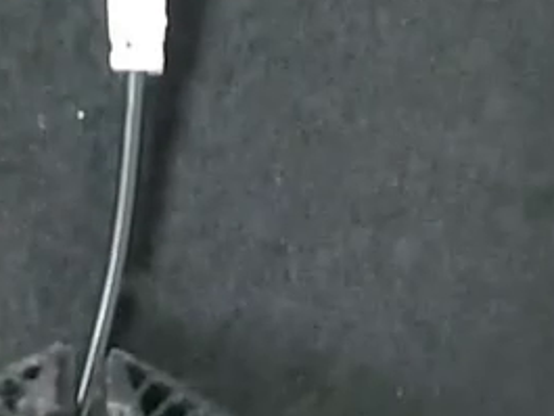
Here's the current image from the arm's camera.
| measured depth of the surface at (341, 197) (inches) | 5.7 |
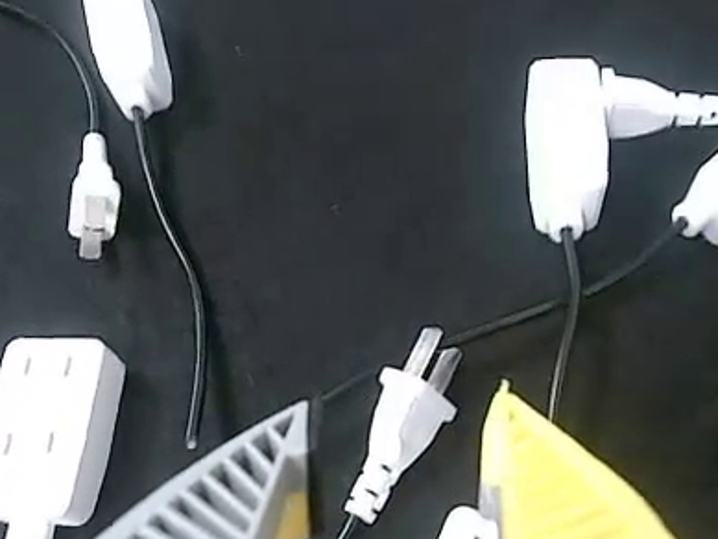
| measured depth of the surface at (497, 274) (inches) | 10.3 |
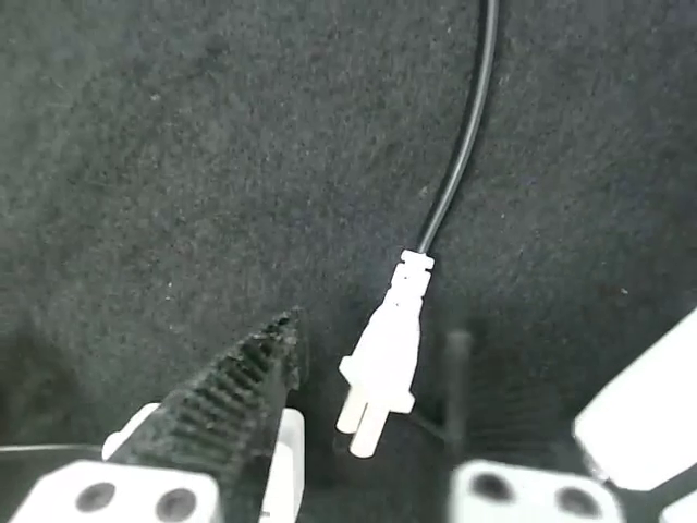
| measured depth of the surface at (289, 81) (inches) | 5.0 |
